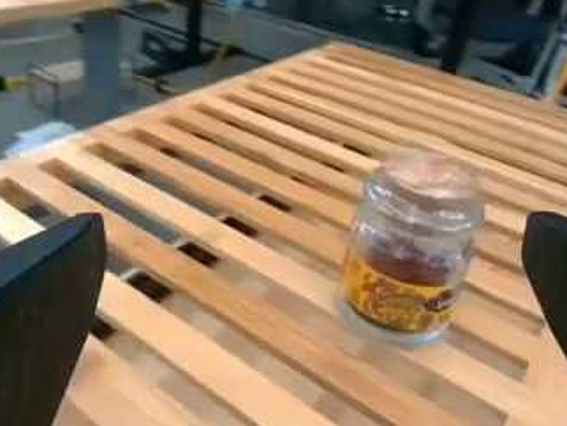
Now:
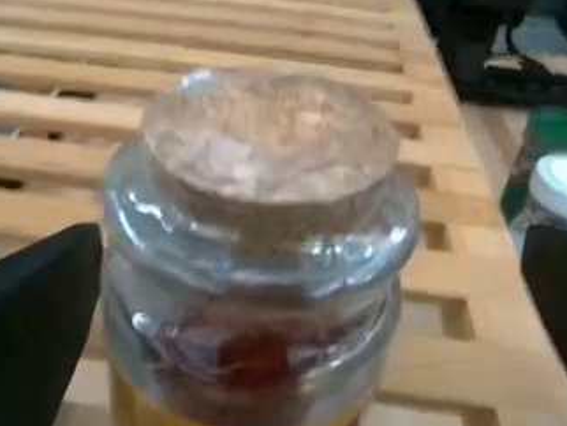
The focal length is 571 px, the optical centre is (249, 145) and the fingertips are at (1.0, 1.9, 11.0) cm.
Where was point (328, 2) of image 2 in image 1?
[566, 131]
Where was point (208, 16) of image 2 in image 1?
[460, 121]
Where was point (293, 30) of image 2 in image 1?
[519, 145]
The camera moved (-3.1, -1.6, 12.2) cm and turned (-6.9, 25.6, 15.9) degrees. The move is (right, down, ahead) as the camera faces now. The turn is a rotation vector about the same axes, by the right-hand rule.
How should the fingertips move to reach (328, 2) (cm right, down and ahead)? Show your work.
Match in image 1: (566, 131)
Lens distortion: small
Corrected for the turn = (566, 131) rotated by (6.9, -25.6, -15.9) degrees = (266, 23)
Shift in x = 266 - 328 = -62 px
Pixels from centre = 266 - 249 = 17 px
Depth = (focal length * move right - pixels from centre * move ahead) / shift = (571 * (-3.1) - 17 * 12.2) / (-62) = (-1770.1 - 207.4) / (-62) = -1977.5 / (-62) = 31.9 cm
Right of the camera = (x - centre x) * depth / focal length = (328 - 249) * 31.9 / 571 = 4.4 cm
Down from the camera = (y - centre y) * depth / focal length = (2 - 145) * 31.9 / 571 = -8.0 cm
From the fingertips = (right, down, depth) - fingertips = (4.4, -8.0, 31.9) - (1.0, 1.9, 11.0) = (3.4, -9.9, 20.9) cm
Between the fingers? no
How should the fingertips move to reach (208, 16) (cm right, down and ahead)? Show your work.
Match in image 1: (460, 121)
Lens distortion: small
Corrected for the turn = (460, 121) rotated by (6.9, -25.6, -15.9) degrees = (176, 34)
Shift in x = 176 - 208 = -32 px
Pixels from centre = 176 - 249 = -73 px
Depth = (focal length * move right - pixels from centre * move ahead) / shift = (571 * (-3.1) - (-73) * 12.2) / (-32) = (-1770.1 - (-890.6)) / (-32) = -879.5 / (-32) = 27.5 cm
Right of the camera = (x - centre x) * depth / focal length = (208 - 249) * 27.5 / 571 = -2.0 cm
Down from the camera = (y - centre y) * depth / focal length = (16 - 145) * 27.5 / 571 = -6.2 cm
From the fingertips = (right, down, depth) - fingertips = (-2.0, -6.2, 27.5) - (1.0, 1.9, 11.0) = (-3.0, -8.1, 16.5) cm
Between the fingers? no
